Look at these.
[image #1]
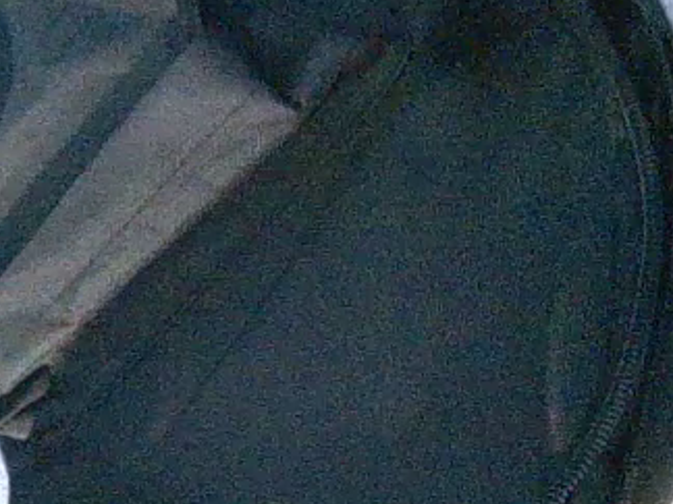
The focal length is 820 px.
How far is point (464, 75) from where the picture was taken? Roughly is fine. Approximately 26 centimetres.
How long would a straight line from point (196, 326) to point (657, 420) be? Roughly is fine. Approximately 17 centimetres.
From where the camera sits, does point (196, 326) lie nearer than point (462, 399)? No.
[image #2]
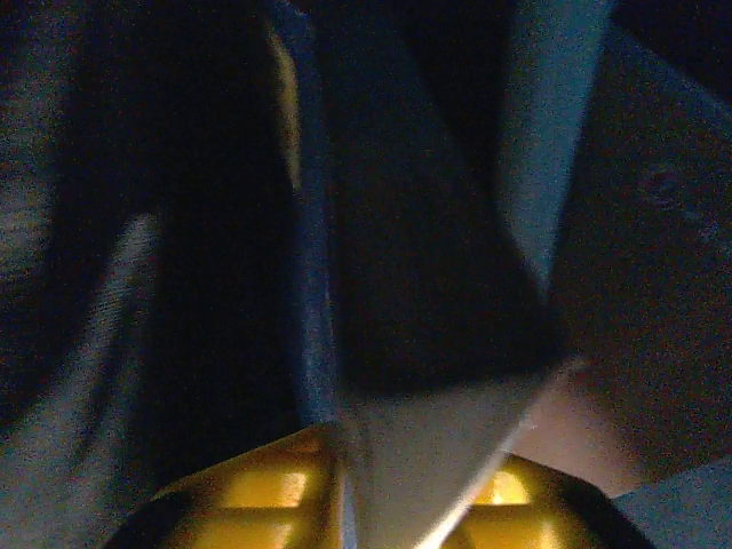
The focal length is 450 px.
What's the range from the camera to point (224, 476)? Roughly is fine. Approximately 7 centimetres.
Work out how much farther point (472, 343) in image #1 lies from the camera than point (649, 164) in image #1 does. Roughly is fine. Approximately 3 centimetres.
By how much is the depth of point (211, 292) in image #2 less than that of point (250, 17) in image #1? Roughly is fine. 8 centimetres.
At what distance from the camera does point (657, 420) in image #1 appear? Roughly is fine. Approximately 19 centimetres.
